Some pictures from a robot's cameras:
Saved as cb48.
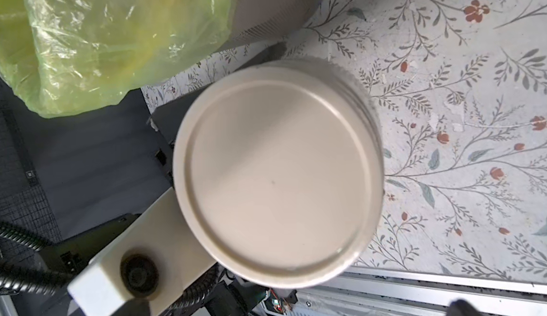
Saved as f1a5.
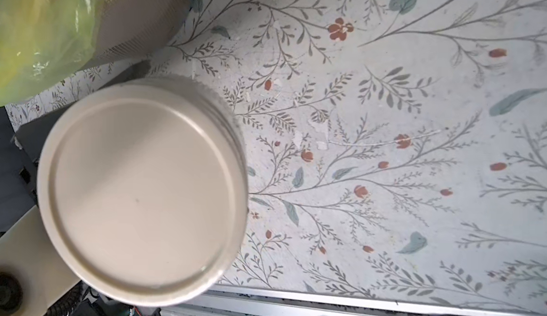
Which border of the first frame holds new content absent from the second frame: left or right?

Left

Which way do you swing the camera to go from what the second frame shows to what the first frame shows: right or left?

Left

